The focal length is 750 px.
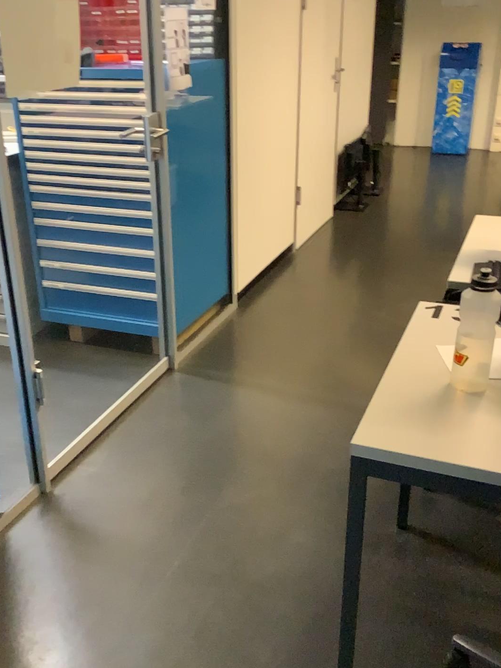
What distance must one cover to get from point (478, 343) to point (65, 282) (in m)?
2.30

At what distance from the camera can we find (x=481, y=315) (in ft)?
5.83

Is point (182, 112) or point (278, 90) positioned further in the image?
point (278, 90)

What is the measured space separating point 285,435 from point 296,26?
2.83m

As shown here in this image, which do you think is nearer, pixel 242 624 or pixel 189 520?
pixel 242 624

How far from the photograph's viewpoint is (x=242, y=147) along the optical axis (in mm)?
3965

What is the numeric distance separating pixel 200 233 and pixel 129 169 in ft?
1.88

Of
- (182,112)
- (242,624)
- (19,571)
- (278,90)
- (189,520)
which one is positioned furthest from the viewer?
(278,90)

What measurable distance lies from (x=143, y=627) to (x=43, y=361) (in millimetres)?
1749

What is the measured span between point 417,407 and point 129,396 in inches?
68.1

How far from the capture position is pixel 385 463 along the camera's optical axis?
1.38 metres

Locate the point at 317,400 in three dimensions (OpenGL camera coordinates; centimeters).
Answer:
(27, -27, -309)

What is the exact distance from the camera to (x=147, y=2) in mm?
2836

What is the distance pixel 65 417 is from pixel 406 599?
4.94ft

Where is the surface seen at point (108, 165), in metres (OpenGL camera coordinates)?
(-0.61, 0.72, -3.24)

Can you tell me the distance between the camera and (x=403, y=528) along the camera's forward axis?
2308 millimetres

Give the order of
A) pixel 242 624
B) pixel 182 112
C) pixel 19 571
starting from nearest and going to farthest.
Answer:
pixel 242 624 < pixel 19 571 < pixel 182 112

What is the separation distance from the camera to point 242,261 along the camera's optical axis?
13.8 feet

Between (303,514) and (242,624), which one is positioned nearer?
(242,624)

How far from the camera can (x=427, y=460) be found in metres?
1.35

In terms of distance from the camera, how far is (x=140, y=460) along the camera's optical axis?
106 inches

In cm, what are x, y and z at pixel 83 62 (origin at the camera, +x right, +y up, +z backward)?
(-80, 130, -363)

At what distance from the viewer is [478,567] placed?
2148 mm
